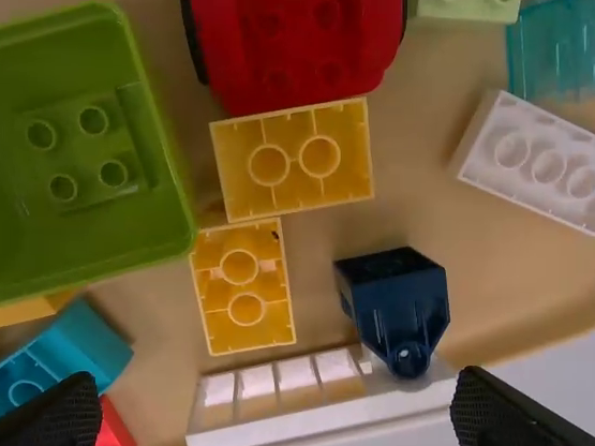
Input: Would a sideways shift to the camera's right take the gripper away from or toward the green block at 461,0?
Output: Toward.
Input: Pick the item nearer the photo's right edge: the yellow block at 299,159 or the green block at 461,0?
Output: The green block.
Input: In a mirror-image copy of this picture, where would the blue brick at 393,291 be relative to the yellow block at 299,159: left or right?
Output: Left.
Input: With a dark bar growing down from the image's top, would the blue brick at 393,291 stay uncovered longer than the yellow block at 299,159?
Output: Yes.
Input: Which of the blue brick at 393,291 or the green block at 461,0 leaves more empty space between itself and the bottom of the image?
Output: The green block.
